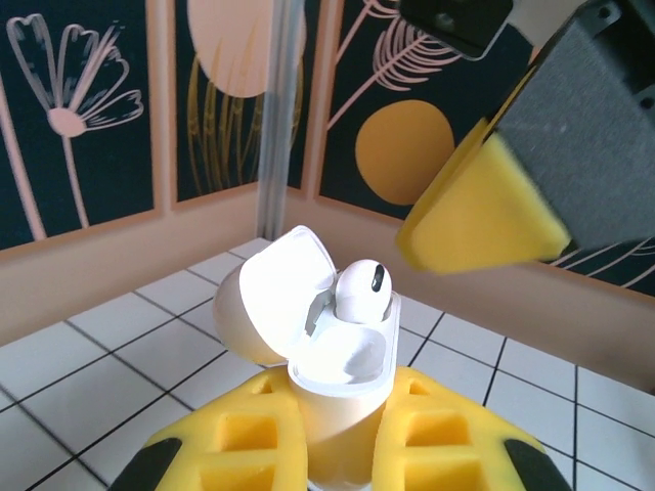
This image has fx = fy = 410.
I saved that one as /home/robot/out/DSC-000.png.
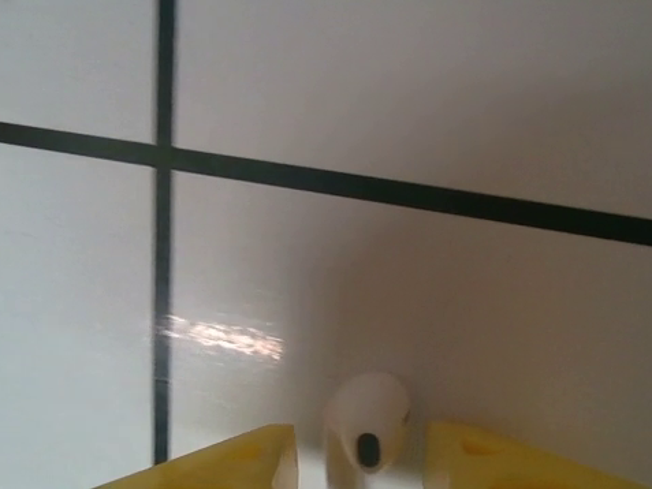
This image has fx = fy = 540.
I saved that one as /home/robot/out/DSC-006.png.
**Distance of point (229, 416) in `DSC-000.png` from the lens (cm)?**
6.9 cm

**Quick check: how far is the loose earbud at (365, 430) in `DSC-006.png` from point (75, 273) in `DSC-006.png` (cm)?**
6.4 cm

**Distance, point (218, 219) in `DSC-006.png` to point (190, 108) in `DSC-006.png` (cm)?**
1.9 cm

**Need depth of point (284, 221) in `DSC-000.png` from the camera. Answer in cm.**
86.8 cm

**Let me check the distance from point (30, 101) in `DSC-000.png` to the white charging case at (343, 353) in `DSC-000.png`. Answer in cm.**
49.9 cm

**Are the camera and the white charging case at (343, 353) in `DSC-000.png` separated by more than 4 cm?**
yes

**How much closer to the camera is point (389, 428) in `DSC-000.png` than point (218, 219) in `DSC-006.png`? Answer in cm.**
2.9 cm

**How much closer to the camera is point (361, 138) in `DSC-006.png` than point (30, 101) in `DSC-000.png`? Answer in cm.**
34.4 cm

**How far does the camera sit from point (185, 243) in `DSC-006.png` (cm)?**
9.8 cm

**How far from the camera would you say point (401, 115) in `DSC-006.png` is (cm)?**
8.2 cm

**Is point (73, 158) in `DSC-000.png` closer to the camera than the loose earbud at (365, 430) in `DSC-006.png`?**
no

